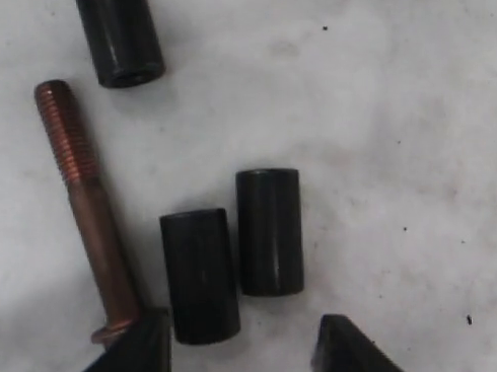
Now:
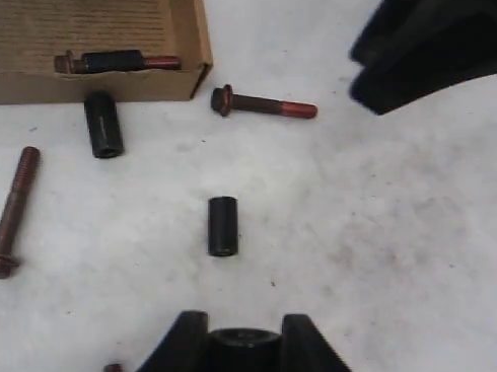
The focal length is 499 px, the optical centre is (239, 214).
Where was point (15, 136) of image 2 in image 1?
out of view
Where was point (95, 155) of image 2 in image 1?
[105, 83]
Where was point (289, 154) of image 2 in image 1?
[491, 43]
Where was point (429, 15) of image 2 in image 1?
out of view
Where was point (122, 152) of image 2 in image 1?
[161, 73]
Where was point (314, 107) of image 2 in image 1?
out of view
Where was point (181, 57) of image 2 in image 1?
out of view
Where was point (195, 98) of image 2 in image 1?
out of view
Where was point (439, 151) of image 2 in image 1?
out of view
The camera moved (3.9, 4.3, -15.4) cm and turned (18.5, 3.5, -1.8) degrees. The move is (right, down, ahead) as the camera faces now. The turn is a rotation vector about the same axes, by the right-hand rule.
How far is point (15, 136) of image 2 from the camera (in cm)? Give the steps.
Match in image 1: out of view, so can't triangulate
Depth by eye ≈ 28.6 cm
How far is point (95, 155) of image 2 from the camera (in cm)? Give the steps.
Match in image 1: (105, 83)
Lens distortion: small
With the camera's turn undone = (105, 83) rotated by (-18.5, -3.5, 1.8) degrees = (78, 242)
Disparity in y = 242 − 155 = 87 px
Pixels from centre = 242 − 214 = 28 px
Depth = (focal length × move down − pixels from centre × move ahead) ÷ disparity = (499 × 4.3 − 28 × (-15.4)) ÷ 87 = (2145.7 − (-431.2)) ÷ 87 = 2576.9 ÷ 87 = 29.6 cm
